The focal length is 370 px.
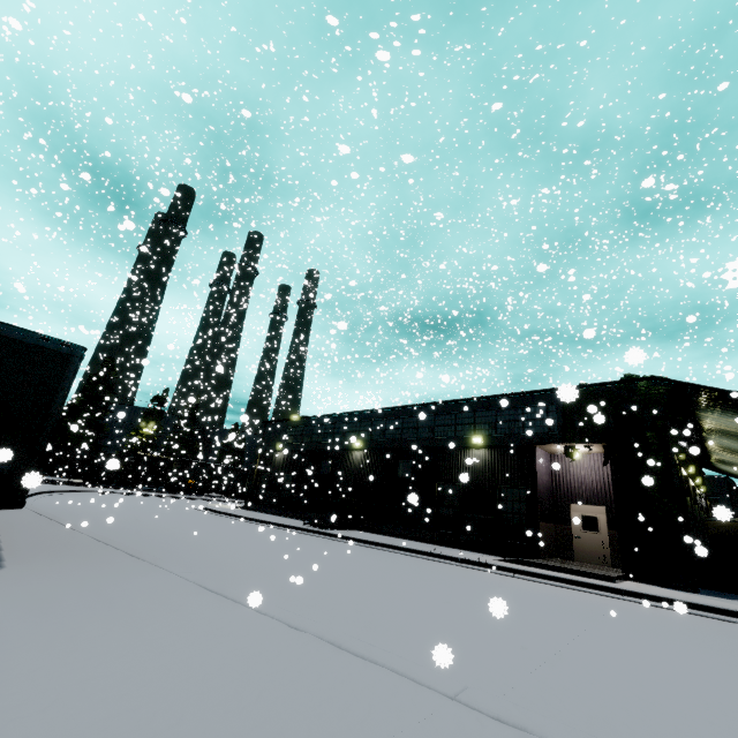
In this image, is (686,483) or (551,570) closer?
(551,570)

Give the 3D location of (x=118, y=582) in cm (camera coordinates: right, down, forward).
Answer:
(-389, 332, 573)

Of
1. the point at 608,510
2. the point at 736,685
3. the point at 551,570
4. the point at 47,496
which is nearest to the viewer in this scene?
the point at 736,685

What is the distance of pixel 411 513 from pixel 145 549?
14.4 metres

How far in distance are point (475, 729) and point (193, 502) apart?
4586 cm

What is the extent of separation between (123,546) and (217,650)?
6.59 metres

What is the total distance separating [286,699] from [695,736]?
4149 millimetres

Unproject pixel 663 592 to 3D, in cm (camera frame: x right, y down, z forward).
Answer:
(958, 726, 1200)

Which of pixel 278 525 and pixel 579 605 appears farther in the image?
pixel 278 525

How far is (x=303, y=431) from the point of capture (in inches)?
1216

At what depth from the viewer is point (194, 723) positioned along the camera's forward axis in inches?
99.9

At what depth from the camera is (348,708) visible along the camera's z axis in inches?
117

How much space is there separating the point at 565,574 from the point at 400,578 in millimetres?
7152

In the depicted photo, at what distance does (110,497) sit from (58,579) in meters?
32.7

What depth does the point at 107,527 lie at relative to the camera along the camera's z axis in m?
13.7

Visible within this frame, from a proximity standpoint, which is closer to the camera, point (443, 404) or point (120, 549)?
point (120, 549)

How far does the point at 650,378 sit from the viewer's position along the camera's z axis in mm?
15492

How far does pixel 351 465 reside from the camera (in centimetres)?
2575

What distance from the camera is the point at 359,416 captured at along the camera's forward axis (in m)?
26.8

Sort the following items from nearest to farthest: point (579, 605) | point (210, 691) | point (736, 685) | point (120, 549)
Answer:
1. point (210, 691)
2. point (736, 685)
3. point (120, 549)
4. point (579, 605)

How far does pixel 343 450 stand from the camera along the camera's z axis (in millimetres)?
26781

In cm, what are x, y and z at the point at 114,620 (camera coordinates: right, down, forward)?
(-289, 286, 420)

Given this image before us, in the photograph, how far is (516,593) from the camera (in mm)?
10297
